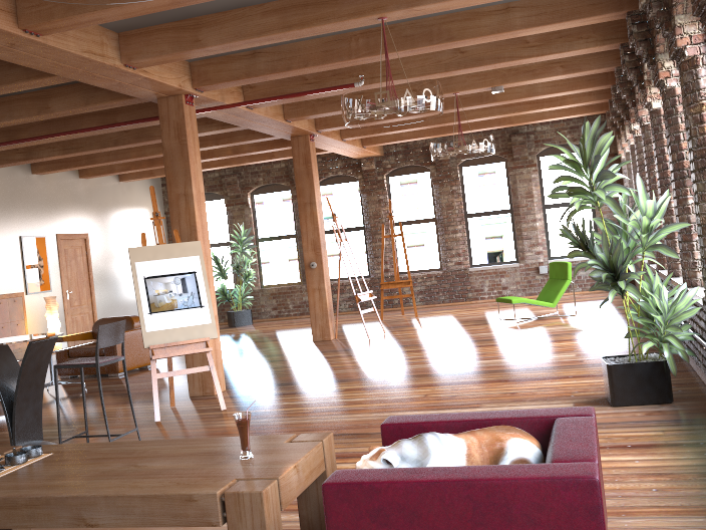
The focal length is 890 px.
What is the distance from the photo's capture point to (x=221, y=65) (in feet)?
28.9

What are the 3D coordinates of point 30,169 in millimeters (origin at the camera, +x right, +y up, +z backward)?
(-5334, 1584, -14357)

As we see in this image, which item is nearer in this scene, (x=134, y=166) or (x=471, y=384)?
(x=471, y=384)

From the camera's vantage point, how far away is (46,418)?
8.61 meters

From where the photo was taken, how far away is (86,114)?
1081 centimetres

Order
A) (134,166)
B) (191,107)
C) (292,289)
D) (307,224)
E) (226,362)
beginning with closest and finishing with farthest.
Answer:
(191,107), (226,362), (307,224), (134,166), (292,289)

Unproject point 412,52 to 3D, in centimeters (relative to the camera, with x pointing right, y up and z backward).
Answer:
(57, 202, -848)

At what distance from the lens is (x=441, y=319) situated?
14.7 m

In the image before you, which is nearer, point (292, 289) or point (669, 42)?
point (669, 42)

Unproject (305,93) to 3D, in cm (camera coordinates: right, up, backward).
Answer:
(-51, 183, -944)

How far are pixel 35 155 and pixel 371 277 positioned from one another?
760 centimetres

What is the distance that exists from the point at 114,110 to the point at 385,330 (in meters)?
5.48

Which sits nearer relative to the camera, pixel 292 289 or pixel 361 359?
pixel 361 359

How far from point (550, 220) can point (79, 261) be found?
884cm

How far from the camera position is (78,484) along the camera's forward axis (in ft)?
11.1

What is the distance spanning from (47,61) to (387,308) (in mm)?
11759

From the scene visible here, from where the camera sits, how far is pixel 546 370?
27.8 ft

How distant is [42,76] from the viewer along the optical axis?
7.65 m

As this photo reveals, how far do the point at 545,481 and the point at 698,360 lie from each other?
5.38m

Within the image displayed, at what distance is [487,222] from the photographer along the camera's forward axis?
17.6 metres

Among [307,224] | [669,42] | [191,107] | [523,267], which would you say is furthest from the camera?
[523,267]

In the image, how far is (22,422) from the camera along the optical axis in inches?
266

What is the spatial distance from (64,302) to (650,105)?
10.0m
